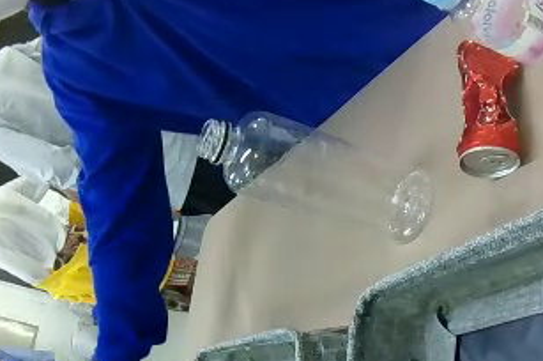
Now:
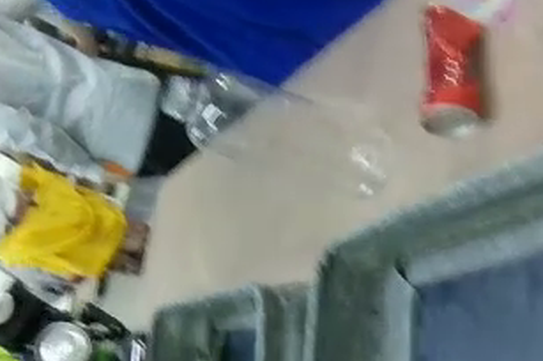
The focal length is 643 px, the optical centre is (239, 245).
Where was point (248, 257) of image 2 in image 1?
[290, 300]
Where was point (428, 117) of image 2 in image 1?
[467, 159]
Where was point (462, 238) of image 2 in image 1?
[502, 285]
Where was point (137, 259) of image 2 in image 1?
[186, 295]
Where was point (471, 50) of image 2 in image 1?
[508, 88]
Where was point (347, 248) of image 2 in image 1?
[384, 294]
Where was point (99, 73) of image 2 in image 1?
hidden
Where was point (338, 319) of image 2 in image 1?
out of view
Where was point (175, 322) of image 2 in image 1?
out of view
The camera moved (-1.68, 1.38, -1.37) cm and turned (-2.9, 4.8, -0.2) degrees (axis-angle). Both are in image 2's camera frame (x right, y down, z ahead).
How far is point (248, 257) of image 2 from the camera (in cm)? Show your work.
Same point in image 1: (290, 300)
Lens distortion: small
Without the rotation = (290, 300) rotated by (2.9, -4.8, 0.2) degrees = (236, 267)
Disparity in x = 236 - 248 = -12 px
Pixels from centre = 236 - 239 = -3 px
Depth = (focal length * move right - pixels from centre * move ahead) / disparity = (643 * (-1.68) - (-3) * (-1.37)) / (-12) = (-1080.24 - 4.11) / (-12) = -1084.35 / (-12) = 90.4 cm
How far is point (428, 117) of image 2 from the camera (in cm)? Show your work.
Same point in image 1: (467, 159)
Lens distortion: too large to triangulate
Depth ~ 52.8 cm
